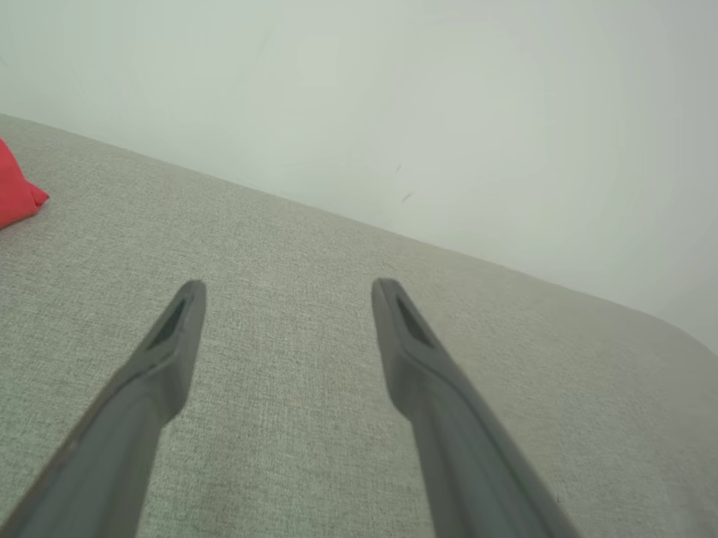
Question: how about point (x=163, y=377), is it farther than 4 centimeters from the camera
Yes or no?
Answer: Yes.

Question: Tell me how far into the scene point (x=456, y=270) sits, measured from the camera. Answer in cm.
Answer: 46.3 centimeters.

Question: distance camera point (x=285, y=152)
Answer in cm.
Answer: 59.0 centimeters.

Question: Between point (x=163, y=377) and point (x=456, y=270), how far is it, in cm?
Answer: 41.5 centimeters.

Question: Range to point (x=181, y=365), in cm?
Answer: 7.8 centimeters.

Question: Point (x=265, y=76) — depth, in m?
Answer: 0.535 meters.

